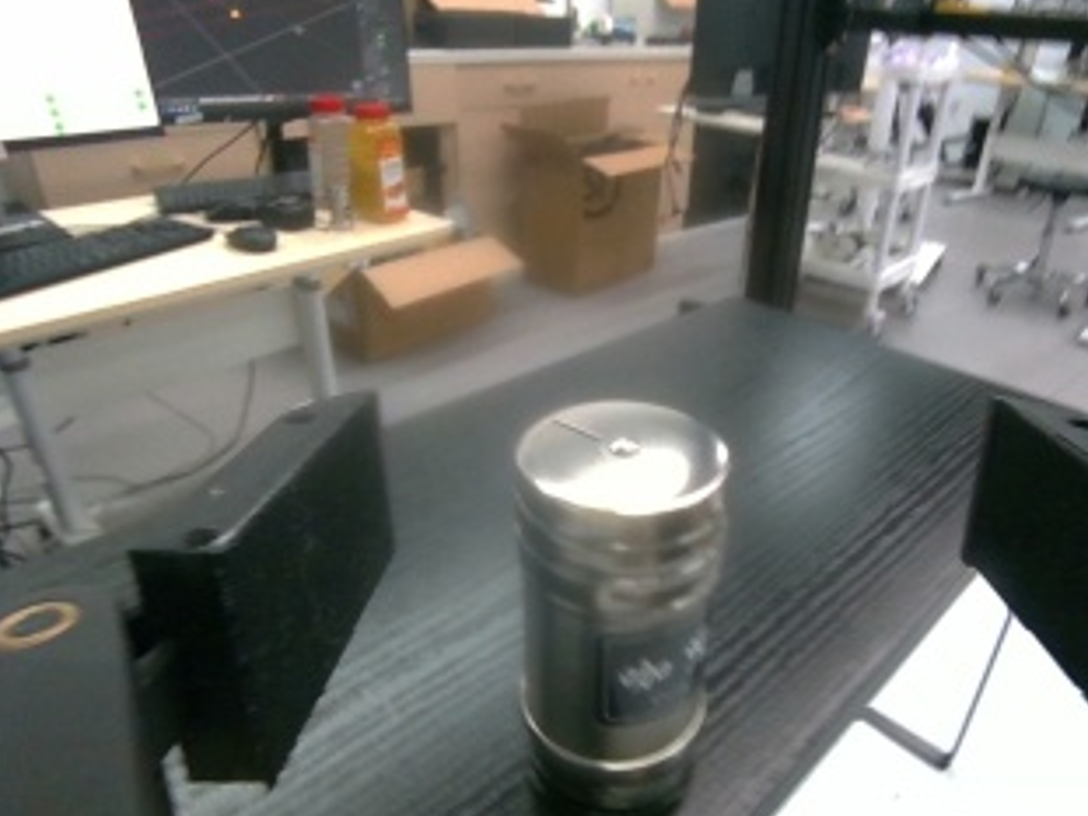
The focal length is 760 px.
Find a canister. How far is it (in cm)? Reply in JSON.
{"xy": [617, 604], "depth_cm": 13.5}
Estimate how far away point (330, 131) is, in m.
1.409
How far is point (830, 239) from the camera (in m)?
2.721
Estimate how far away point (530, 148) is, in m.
2.681
